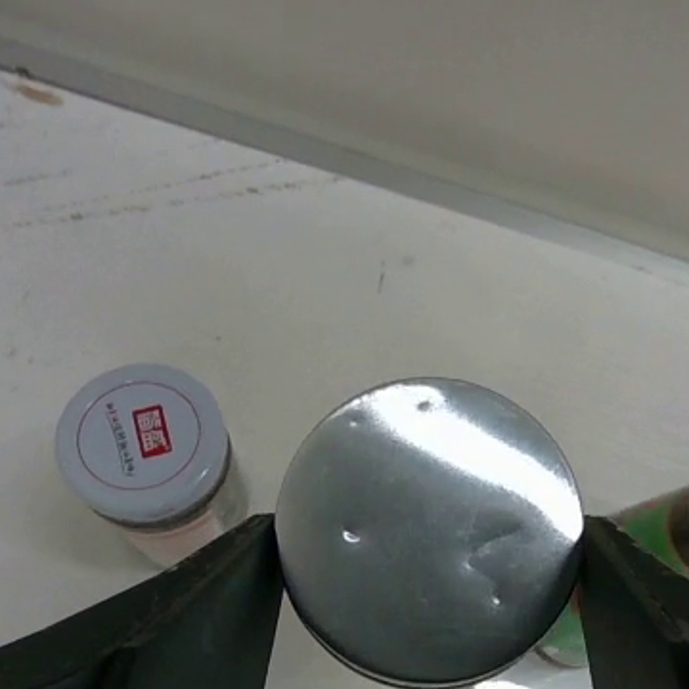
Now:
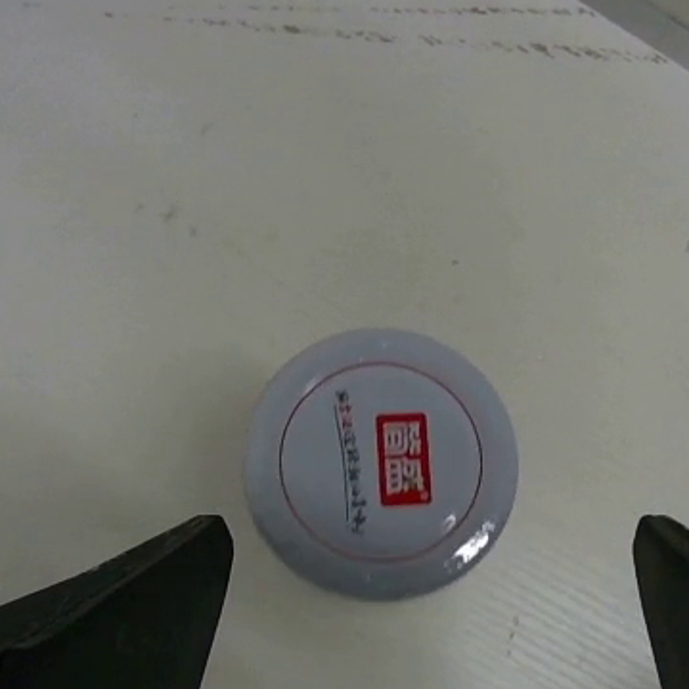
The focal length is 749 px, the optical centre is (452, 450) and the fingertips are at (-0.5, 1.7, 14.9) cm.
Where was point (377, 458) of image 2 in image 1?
[136, 434]
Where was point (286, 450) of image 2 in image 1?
[81, 441]
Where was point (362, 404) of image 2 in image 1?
[122, 407]
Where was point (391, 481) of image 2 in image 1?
[146, 444]
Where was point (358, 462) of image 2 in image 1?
[125, 438]
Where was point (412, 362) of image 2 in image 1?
[150, 379]
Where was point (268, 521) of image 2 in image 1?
[77, 482]
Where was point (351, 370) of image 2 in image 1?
[113, 391]
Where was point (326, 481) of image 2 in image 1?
[107, 452]
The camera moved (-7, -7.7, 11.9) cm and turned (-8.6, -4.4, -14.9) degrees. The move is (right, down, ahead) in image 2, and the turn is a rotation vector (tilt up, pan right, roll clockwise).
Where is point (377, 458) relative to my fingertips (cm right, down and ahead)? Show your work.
Same point in image 1: (136, 434)
Lens distortion: small
Corrected for the turn = (136, 434) rotated by (8.6, 4.4, 14.9) degrees = (224, 250)
Disparity in y = 250 - 458 = -208 px
Pixels from centre = 250 - 450 = -200 px
Depth = (focal length * move down - pixels from centre * move ahead) / disparity = (749 * (-7.7) - (-200) * 11.9) / (-208) = (-5767.3 - (-2380)) / (-208) = -3387.3 / (-208) = 16.3 cm
Right of the camera = (x - centre x) * depth / focal length = (377 - 452) * 16.3 / 749 = -1.6 cm
Down from the camera = (y - centre y) * depth / focal length = (458 - 450) * 16.3 / 749 = 0.2 cm
From the fingertips = (right, down, depth) - fingertips = (-1.6, 0.2, 16.3) - (-0.5, 1.7, 14.9) = (-1.1, -1.5, 1.4) cm
Between the fingers? no
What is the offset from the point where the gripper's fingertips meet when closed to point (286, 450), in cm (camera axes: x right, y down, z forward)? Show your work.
Same point in image 1: (81, 441)
Lens distortion: small
Corrected for the turn = (81, 441) rotated by (8.6, 4.4, 14.9) degrees = (171, 244)
Disparity in y = 244 - 450 = -206 px
Pixels from centre = 244 - 450 = -206 px
Depth = (focal length * move down - pixels from centre * move ahead) / disparity = (749 * (-7.7) - (-206) * 11.9) / (-206) = (-5767.3 - (-2451.4)) / (-206) = -3315.9 / (-206) = 16.1 cm
Right of the camera = (x - centre x) * depth / focal length = (286 - 452) * 16.1 / 749 = -3.6 cm
Down from the camera = (y - centre y) * depth / focal length = (450 - 450) * 16.1 / 749 = 0.0 cm
From the fingertips = (right, down, depth) - fingertips = (-3.6, 0.0, 16.1) - (-0.5, 1.7, 14.9) = (-3.1, -1.7, 1.2) cm
Between the fingers? no
